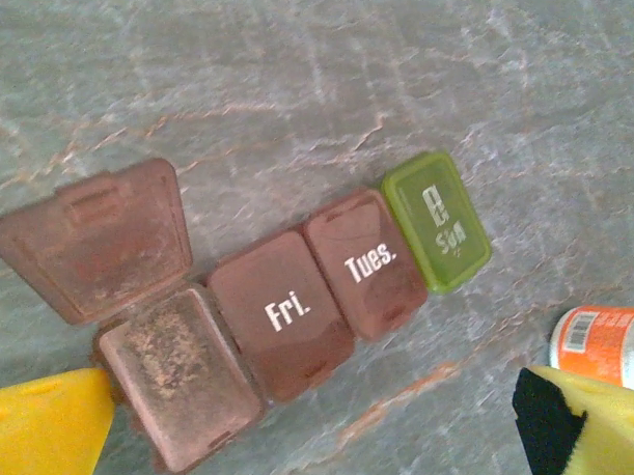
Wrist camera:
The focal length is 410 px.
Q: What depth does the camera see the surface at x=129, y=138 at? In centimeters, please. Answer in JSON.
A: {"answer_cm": 11}
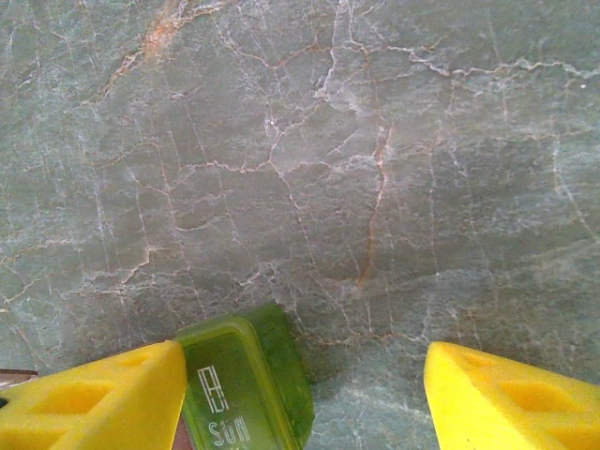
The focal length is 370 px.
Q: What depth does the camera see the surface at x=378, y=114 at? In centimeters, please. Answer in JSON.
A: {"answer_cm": 9}
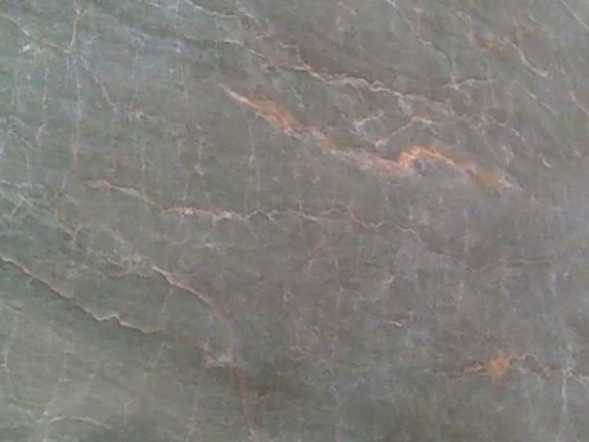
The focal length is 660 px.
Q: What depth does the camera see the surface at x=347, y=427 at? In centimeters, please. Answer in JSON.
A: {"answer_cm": 25}
